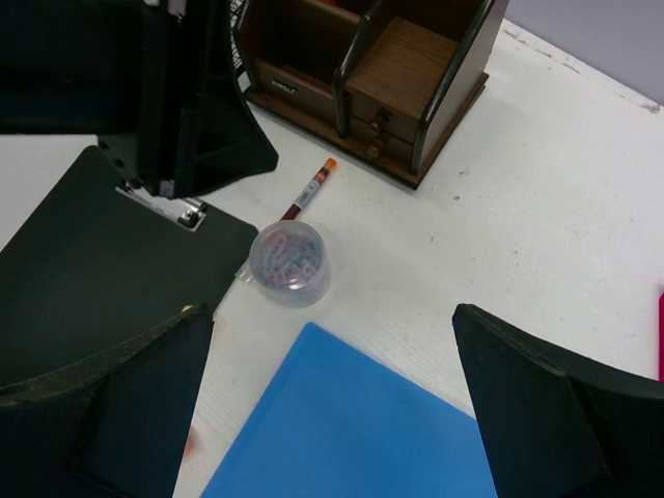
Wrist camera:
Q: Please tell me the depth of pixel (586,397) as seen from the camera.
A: 2.8 inches
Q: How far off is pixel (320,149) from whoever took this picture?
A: 15.7 inches
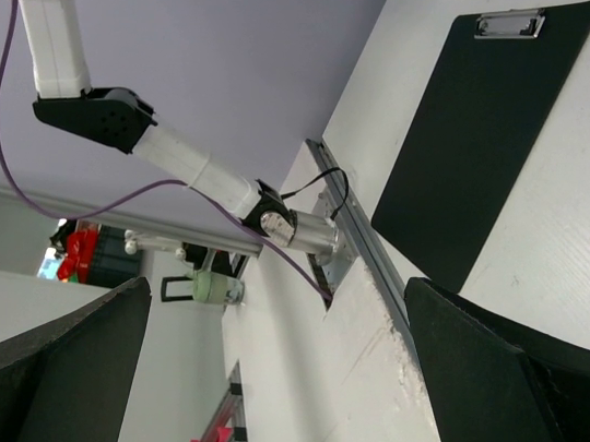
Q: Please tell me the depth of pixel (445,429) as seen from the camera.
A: 4.5 inches
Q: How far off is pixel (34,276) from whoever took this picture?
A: 115.9 inches
